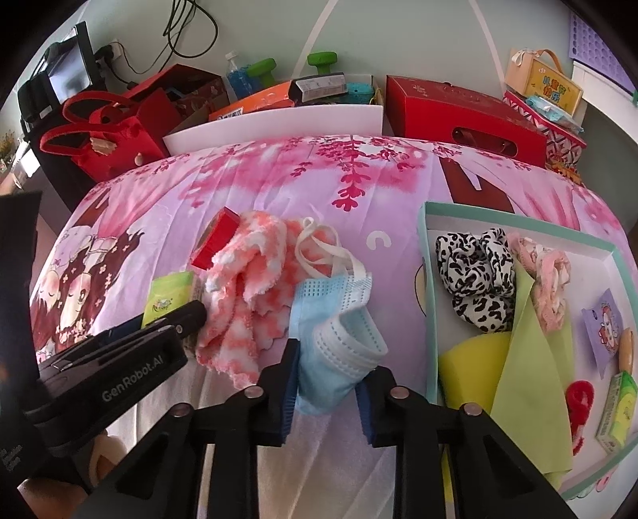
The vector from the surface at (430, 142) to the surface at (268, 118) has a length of 9.7 in.
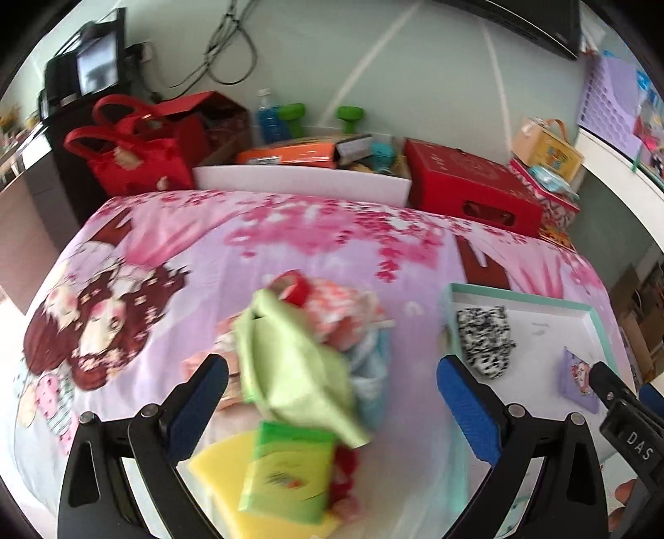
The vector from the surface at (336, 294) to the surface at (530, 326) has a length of 10.0 in.
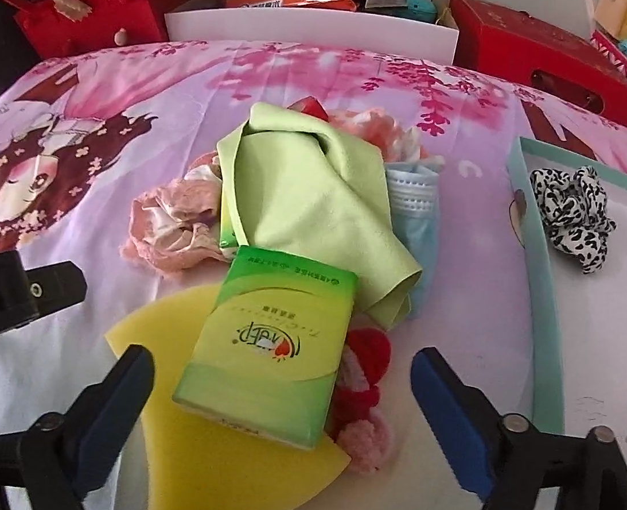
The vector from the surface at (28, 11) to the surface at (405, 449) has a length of 28.0 in.
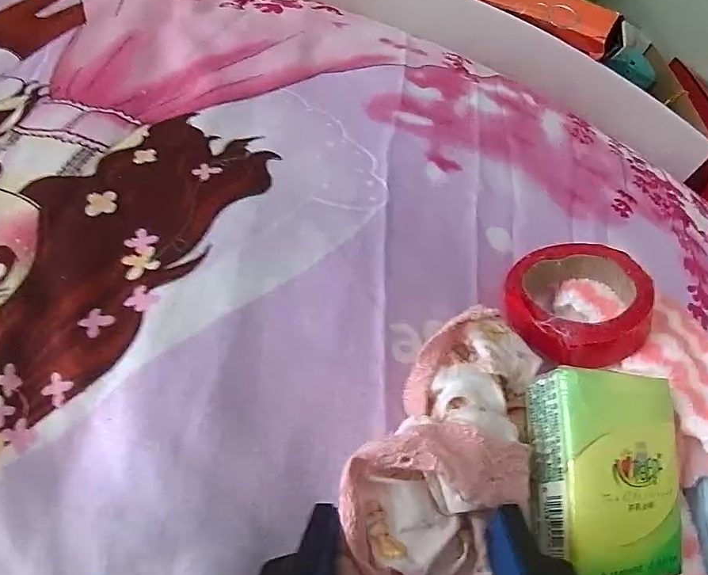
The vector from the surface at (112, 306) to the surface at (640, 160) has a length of 13.9 in.
